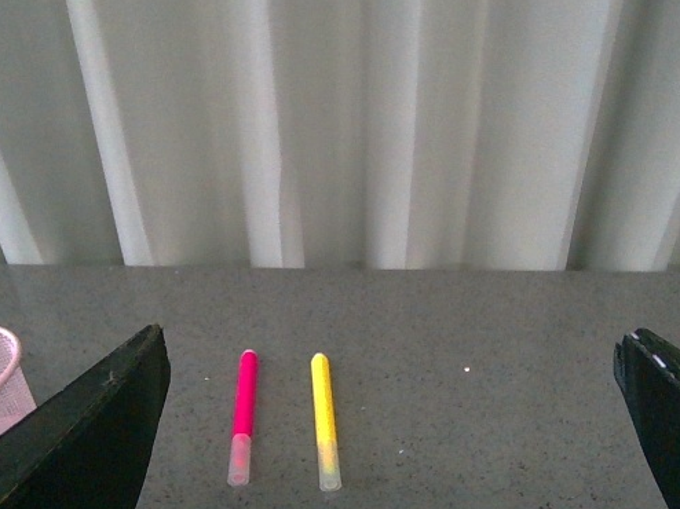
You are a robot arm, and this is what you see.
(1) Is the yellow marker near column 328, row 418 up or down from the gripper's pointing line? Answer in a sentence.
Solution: In the gripper frame, the vertical direction toward the yellow marker near column 328, row 418 is down.
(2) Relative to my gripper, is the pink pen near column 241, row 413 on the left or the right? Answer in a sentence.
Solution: Compared with the jaws, the pink pen near column 241, row 413 is off to the left.
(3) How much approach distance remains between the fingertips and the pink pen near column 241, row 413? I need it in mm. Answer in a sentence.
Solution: The remaining forward travel before the fingers are even with the pink pen near column 241, row 413 is 234mm.
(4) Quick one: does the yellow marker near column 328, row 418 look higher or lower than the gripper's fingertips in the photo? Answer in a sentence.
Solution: In the photo, the yellow marker near column 328, row 418 appears lower than the gripper's fingertips.
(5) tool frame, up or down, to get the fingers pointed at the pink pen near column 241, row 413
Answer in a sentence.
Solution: For pointing at the pink pen near column 241, row 413, the required vertical shift in gripper coordinates is down.
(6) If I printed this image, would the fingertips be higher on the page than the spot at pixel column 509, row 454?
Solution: Yes.
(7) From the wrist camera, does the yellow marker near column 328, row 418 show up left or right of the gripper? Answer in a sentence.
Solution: With respect to the fingers, the yellow marker near column 328, row 418 is located on the left.
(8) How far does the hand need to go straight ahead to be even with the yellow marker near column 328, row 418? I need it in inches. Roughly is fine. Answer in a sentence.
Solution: Along where the gripper points, the separation between its tips and the yellow marker near column 328, row 418 is 9in.
